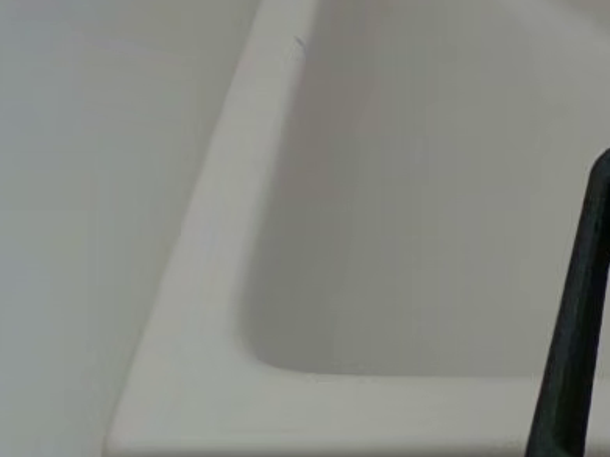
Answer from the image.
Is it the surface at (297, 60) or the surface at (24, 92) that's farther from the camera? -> The surface at (24, 92)
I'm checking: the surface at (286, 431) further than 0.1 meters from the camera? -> Yep
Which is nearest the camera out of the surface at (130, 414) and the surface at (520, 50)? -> The surface at (130, 414)
